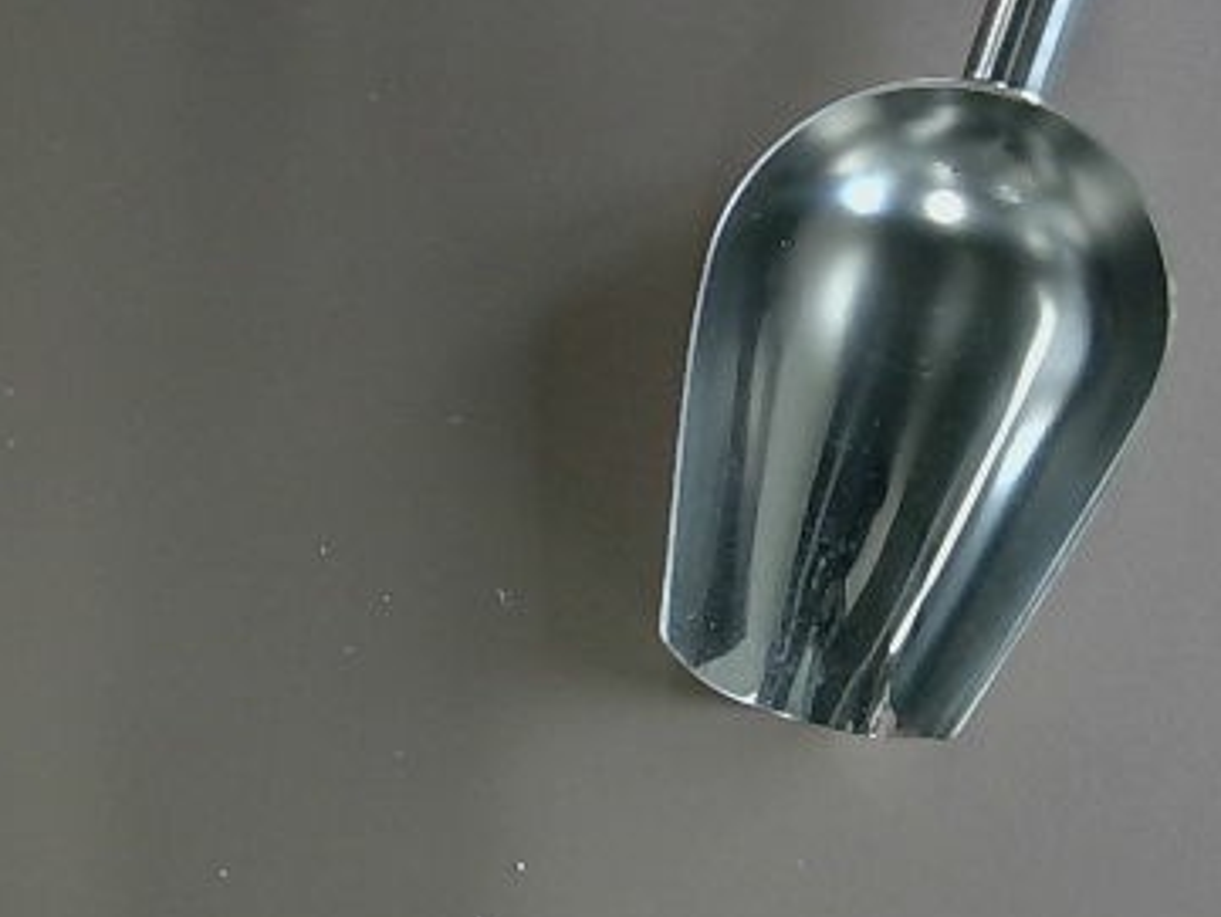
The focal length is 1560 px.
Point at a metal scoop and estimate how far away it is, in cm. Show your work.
Position in the image: (911, 411)
Edges: (835, 101), (1165, 266)
Span in the image = √((1165 − 835)² + (266 − 101)²) = 369 px
Real span ≈ 7.5 cm
Depth = focal length × real span ÷ span in the image = 1560 × 7.5 ÷ 369 = 31.7 cm
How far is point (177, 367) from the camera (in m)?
0.365
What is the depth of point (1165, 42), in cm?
35.8
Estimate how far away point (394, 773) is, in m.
0.365
